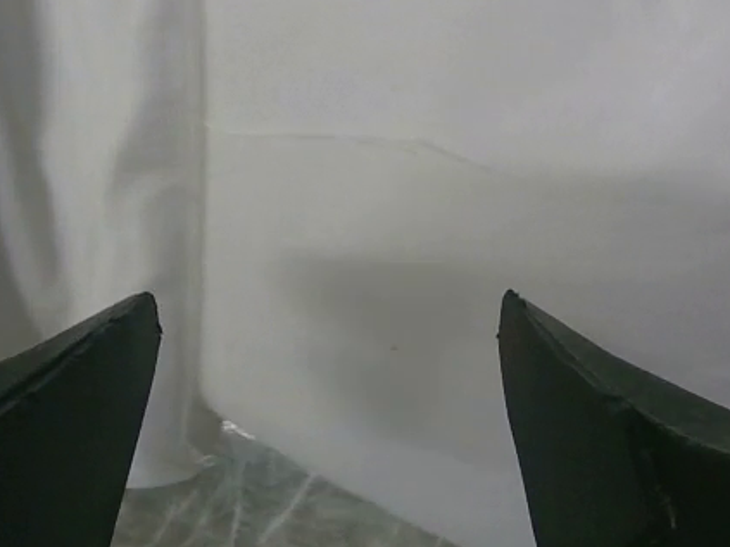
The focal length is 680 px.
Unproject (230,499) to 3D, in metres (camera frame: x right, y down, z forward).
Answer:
(-0.077, 0.129, 0.396)

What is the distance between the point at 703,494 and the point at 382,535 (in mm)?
329

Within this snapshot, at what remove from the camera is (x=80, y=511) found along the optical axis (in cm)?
11.0

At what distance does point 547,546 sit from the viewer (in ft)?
0.381

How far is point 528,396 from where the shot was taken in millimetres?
126

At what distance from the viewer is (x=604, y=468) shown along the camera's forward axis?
89 millimetres

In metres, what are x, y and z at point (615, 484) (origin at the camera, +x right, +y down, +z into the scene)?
(0.031, 0.026, 0.086)

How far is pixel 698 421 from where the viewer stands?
0.083 m

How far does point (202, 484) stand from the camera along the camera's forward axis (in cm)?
40.2

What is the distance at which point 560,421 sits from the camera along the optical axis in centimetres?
10.7

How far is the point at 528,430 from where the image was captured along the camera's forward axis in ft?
0.416

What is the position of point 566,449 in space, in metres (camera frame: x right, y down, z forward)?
(0.030, 0.026, 0.104)

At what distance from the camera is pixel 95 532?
0.117 m

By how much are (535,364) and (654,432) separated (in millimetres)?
41
